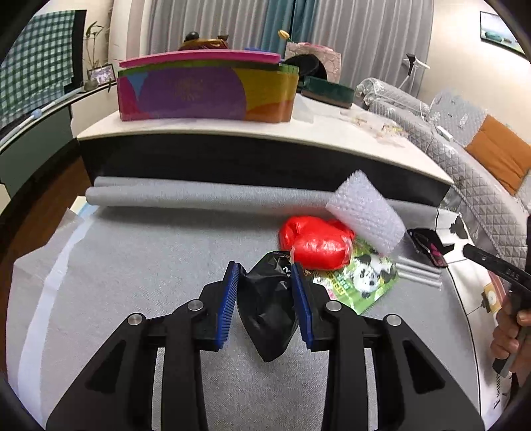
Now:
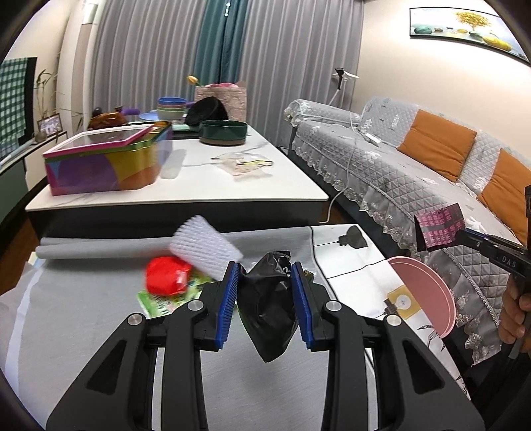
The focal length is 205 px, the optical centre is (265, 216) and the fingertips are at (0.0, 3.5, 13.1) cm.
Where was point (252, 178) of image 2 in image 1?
[389, 144]
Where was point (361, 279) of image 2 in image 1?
[466, 270]
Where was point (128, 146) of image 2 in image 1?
[274, 63]
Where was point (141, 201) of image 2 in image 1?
[285, 136]
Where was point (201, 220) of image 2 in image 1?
[364, 177]
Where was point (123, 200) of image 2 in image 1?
[257, 131]
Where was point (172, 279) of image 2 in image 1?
[338, 248]
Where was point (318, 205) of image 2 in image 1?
[446, 187]
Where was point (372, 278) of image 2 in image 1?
[474, 270]
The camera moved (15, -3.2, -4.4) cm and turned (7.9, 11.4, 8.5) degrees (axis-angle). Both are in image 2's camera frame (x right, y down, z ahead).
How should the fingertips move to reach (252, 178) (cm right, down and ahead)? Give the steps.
Match in image 1: (389, 144)
Lens distortion: too large to triangulate
Depth by eye ≈ 36.2 cm
Right of the camera = (x − centre x) × depth / focal length = (252 − 265) × 36.2 / 205 = -2.3 cm
Down from the camera = (y − centre y) × depth / focal length = (178 − 216) × 36.2 / 205 = -6.7 cm
From the fingertips = (right, down, depth) − fingertips = (-2.3, -6.7, 36.2) − (0.0, 3.5, 13.1) = (-2.3, -10.2, 23.1) cm
Between the fingers? no
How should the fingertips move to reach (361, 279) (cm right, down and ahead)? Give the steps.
Match in image 1: (466, 270)
Lens distortion: too large to triangulate
Depth by eye ≈ 30.7 cm
Right of the camera ≈ 16.1 cm
Down from the camera ≈ 10.8 cm
From the fingertips = (right, down, depth) − fingertips = (16.1, 10.8, 30.7) − (0.0, 3.5, 13.1) = (16.1, 7.3, 17.6) cm
Between the fingers? no
